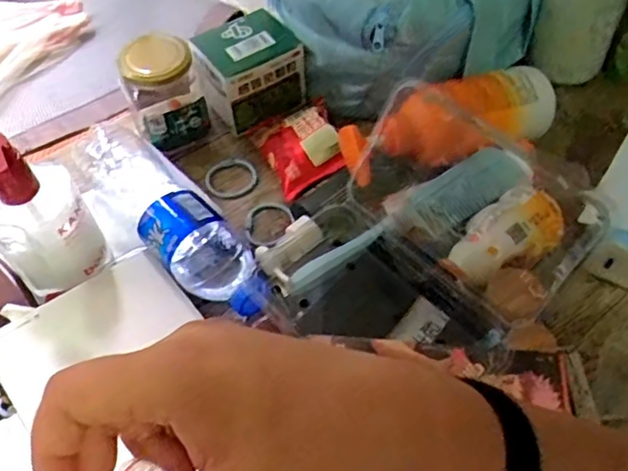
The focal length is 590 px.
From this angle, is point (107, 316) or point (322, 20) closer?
point (107, 316)

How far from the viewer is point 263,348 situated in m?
0.212

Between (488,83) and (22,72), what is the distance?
75.3cm

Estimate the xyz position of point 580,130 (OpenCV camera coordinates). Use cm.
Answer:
(27.1, -10.7, 59.7)

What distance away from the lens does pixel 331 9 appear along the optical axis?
0.491m

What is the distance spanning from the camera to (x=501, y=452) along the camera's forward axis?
0.233m

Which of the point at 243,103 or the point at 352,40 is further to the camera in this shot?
the point at 243,103

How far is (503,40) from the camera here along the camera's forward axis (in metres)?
0.567

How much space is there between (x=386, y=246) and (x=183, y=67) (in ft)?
0.811

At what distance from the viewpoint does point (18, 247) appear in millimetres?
438

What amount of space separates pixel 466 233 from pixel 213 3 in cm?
74.9

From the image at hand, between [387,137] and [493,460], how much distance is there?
31.3 centimetres

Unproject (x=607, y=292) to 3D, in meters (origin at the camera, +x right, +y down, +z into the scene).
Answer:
(0.236, 0.046, 0.474)

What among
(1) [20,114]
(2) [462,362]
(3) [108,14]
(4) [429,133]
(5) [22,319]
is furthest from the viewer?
(3) [108,14]

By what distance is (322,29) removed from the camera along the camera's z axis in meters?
0.514

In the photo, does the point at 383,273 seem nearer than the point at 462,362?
No

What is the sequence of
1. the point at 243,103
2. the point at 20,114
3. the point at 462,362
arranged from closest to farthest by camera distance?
1. the point at 462,362
2. the point at 243,103
3. the point at 20,114

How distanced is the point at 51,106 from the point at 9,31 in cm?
17.3

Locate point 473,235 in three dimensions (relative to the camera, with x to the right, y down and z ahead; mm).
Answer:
(125, 0, 460)

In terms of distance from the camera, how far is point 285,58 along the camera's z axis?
0.564 meters

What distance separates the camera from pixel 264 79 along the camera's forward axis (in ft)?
1.843

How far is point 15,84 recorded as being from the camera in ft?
3.038

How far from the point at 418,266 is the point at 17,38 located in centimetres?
83.7
